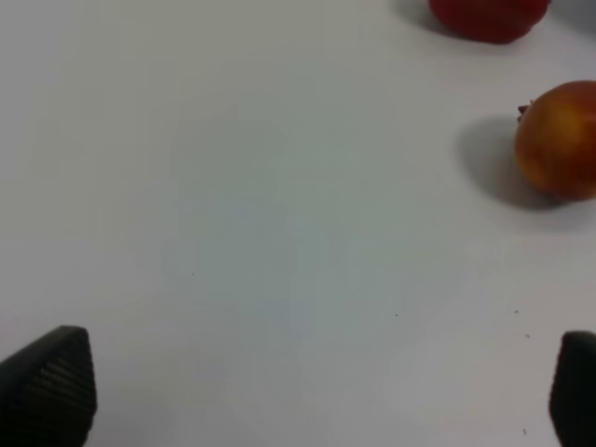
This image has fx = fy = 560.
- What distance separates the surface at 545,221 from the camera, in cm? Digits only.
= 39.8
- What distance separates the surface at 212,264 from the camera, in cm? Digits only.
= 37.9
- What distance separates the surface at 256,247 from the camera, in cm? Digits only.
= 38.7
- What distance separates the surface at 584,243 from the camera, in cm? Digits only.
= 38.8
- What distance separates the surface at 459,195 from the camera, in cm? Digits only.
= 41.2
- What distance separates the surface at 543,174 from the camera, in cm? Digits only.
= 38.4
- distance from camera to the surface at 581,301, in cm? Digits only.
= 36.5
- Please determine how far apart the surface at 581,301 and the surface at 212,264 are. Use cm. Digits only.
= 23.9
